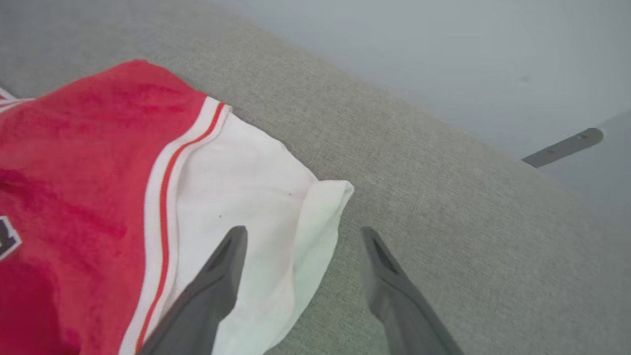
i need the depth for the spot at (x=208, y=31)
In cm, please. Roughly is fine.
22 cm

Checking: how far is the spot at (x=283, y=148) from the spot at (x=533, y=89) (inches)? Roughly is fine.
11 in

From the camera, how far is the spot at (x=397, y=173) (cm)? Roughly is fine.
21 cm

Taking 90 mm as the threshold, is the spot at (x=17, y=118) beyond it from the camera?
yes

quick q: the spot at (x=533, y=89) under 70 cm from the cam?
yes

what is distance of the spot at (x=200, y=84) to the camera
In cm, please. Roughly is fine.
20 cm

